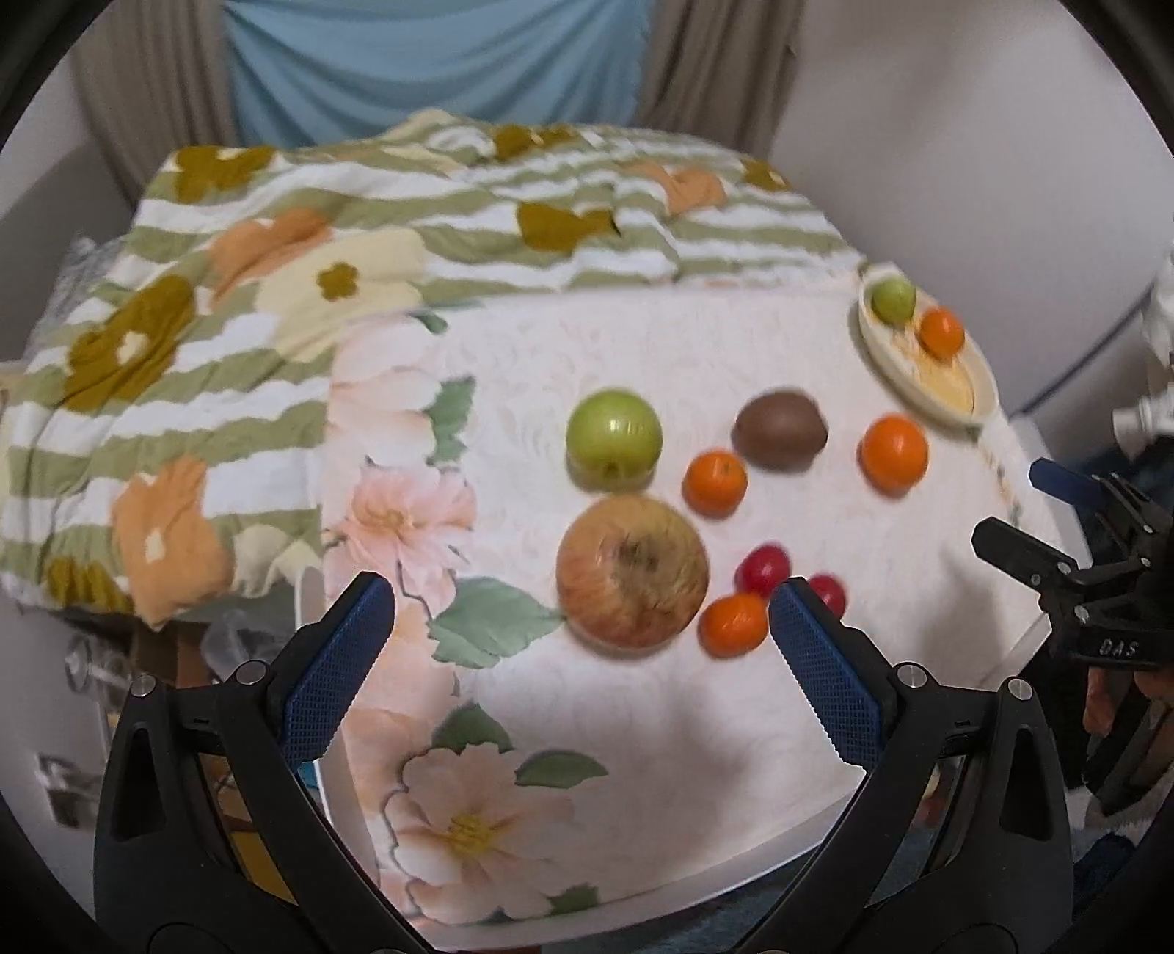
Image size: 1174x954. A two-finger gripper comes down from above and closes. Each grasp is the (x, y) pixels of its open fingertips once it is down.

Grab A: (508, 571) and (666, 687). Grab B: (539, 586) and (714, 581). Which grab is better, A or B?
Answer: B

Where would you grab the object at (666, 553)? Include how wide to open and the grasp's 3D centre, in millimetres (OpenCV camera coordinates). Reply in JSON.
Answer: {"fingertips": [[553, 522], [703, 634]], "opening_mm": 90, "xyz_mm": [20, 61, 206]}

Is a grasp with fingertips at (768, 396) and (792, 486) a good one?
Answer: Yes

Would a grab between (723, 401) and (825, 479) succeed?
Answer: Yes

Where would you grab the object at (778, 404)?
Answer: [[737, 403], [817, 473]]

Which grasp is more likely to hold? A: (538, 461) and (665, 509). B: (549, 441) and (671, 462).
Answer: B

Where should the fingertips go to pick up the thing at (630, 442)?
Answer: [[550, 429], [674, 466]]

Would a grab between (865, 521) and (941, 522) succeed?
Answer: No

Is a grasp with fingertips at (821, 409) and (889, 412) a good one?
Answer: No

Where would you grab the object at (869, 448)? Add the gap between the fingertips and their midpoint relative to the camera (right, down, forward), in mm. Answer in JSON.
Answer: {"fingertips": [[856, 421], [916, 502]], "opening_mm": 80, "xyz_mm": [228, 9, 288]}

